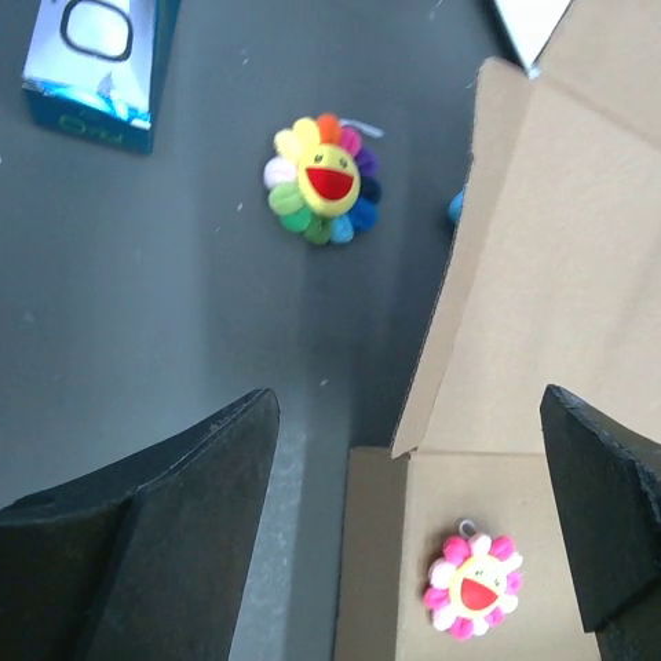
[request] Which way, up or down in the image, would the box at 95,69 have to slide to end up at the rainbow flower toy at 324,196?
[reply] Down.
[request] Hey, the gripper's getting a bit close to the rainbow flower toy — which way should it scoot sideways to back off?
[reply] Right.
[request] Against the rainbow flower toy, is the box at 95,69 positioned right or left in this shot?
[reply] Left.
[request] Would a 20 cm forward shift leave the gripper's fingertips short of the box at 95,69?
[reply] No.
